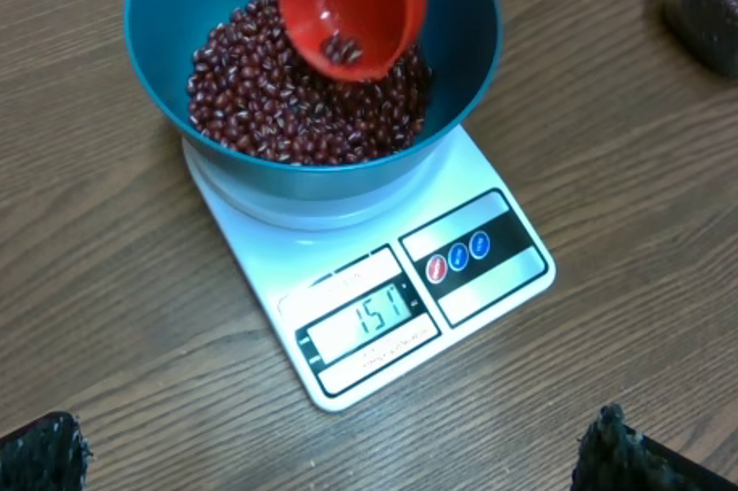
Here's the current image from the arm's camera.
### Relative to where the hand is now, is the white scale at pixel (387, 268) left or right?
I'd say right.

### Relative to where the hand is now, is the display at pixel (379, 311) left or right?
I'd say right.

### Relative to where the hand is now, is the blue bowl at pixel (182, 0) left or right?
I'd say left.

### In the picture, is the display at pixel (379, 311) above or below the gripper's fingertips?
The display at pixel (379, 311) appears above the gripper's fingertips in the picture.

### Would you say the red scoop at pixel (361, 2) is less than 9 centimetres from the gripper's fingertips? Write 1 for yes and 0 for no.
0

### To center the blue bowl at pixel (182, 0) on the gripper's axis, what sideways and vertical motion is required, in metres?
Move 0.078 metres left and 0.074 metres up.

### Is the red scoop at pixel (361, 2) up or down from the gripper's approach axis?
It's up in the gripper's frame.

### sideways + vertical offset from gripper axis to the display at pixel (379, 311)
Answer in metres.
You'd move 0.020 metres right and 0.070 metres down.

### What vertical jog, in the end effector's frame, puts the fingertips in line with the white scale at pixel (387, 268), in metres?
The gripper should go 0.053 metres down.

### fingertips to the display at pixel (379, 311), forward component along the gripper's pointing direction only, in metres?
0.159 metres ahead.

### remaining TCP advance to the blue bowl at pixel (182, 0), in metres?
I'd say 0.218 metres.

